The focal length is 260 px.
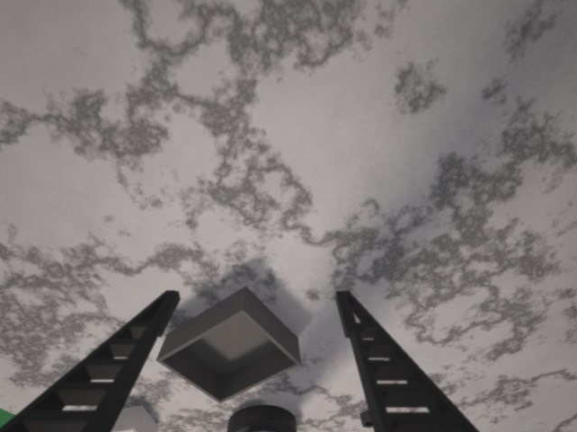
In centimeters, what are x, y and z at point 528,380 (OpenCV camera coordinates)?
(29.6, 20.4, 32.5)

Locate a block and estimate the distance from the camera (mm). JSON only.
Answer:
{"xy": [135, 428], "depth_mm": 280}

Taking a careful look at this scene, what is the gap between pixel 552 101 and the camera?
184 mm

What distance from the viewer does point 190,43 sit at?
15.4cm

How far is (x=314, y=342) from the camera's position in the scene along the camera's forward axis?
0.892 feet

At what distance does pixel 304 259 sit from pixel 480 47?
187 mm

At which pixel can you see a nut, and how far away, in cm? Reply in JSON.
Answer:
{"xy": [366, 419], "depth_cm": 32.5}

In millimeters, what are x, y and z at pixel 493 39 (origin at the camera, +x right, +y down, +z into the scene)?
(126, -108, 165)

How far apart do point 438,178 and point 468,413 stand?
1.163 ft

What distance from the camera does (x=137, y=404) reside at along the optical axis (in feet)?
0.98

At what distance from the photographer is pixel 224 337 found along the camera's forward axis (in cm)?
25.6

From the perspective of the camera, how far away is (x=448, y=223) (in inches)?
8.65

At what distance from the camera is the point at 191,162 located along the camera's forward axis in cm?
18.4

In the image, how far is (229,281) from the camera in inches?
9.09

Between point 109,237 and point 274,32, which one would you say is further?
point 109,237

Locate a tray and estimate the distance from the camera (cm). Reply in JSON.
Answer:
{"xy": [231, 347], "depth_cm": 26.3}

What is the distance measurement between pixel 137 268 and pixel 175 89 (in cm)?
15.0

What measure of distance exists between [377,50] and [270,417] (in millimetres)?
378

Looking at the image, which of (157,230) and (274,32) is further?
(157,230)
